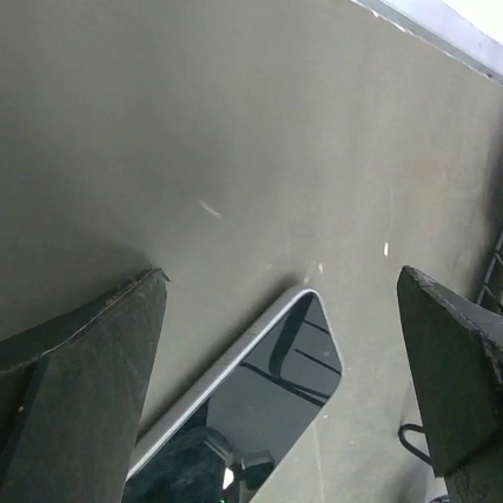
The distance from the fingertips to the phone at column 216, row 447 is 3 in.
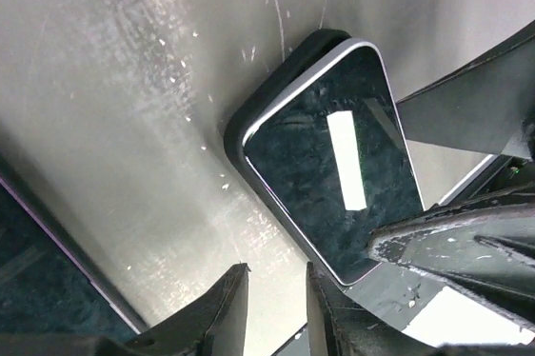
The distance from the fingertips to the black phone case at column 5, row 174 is 4 in.
